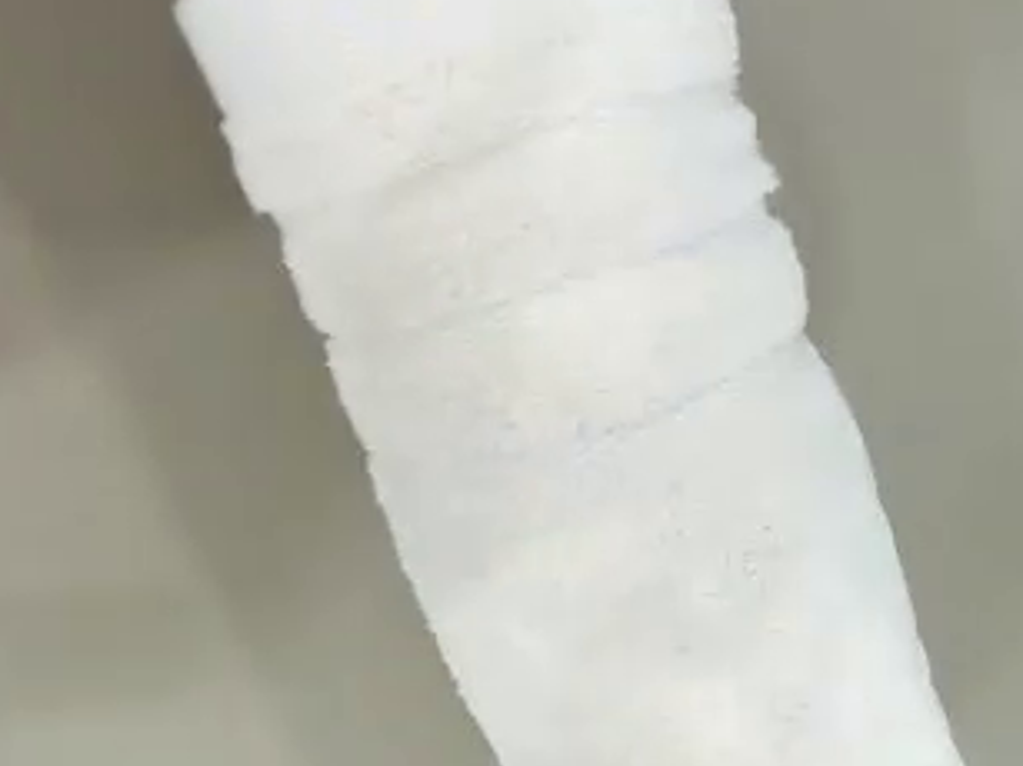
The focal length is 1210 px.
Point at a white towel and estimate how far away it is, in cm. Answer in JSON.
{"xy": [458, 24], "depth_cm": 13.5}
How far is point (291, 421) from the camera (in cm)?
21.0
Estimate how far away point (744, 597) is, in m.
0.163
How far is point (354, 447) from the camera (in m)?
0.213
